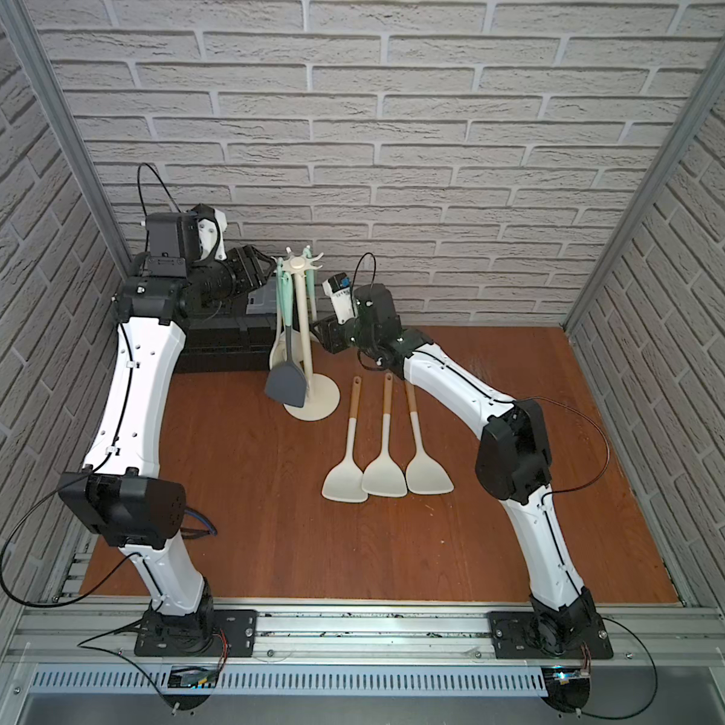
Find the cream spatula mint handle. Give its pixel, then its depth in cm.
(310, 276), 83.0 cm
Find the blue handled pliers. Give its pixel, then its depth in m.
(187, 533), 0.868 m
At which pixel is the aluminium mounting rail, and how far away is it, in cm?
(92, 635), 62.4 cm
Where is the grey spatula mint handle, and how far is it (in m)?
(286, 383), 0.916 m
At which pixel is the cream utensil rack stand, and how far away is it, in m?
(322, 399), 1.066 m
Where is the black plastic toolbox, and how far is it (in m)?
(223, 344), 1.026 m
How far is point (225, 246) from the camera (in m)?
0.661
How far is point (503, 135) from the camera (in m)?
0.872
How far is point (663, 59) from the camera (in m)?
0.772
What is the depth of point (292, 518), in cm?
88.7
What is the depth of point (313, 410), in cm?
104.7
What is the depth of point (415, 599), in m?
0.798
